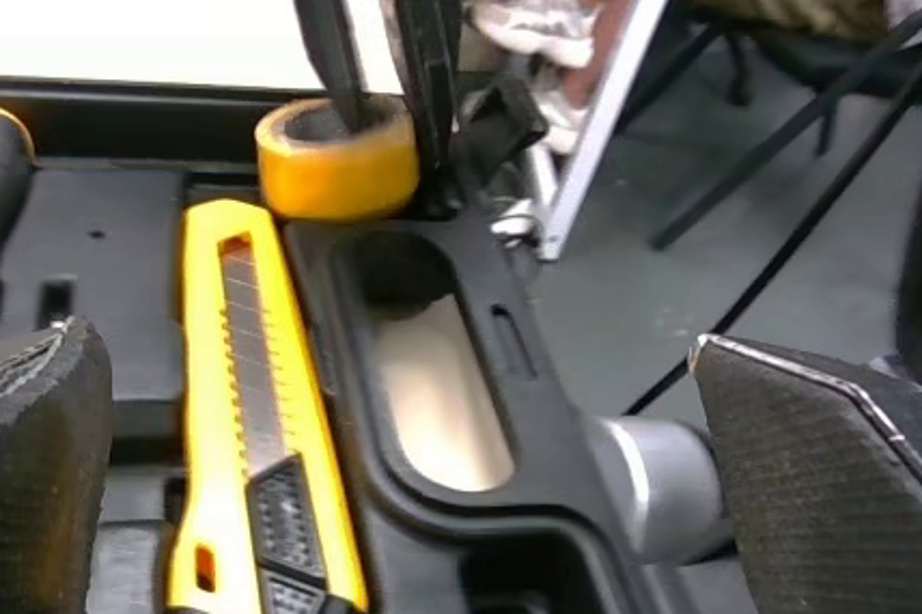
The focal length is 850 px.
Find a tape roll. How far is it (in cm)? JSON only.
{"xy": [322, 173], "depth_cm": 22.3}
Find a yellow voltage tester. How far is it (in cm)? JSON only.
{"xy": [263, 578], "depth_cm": 15.9}
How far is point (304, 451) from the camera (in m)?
0.181
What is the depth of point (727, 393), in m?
0.094
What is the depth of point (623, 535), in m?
0.171
